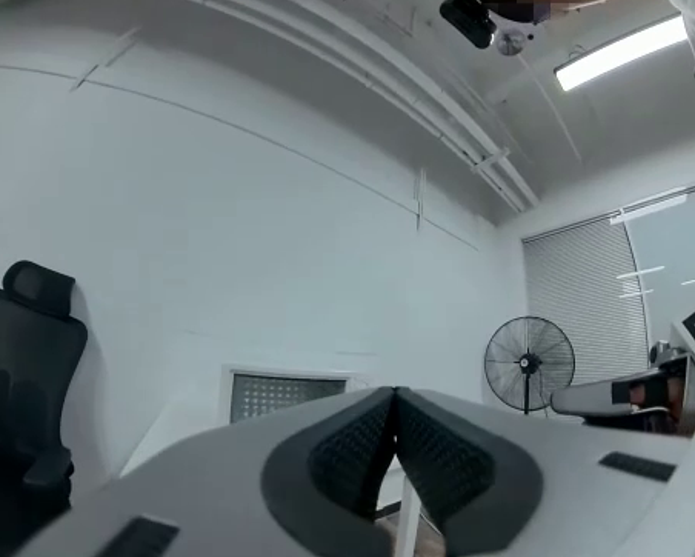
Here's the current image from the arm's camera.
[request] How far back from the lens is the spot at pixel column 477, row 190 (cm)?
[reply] 233.0 cm
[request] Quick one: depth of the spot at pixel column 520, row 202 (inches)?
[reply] 77.4 in
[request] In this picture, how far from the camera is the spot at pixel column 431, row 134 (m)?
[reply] 2.109 m
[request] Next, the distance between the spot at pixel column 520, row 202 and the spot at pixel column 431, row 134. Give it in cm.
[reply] 120.3 cm
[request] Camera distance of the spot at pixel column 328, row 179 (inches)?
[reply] 54.6 in
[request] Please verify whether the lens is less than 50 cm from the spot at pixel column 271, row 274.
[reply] no
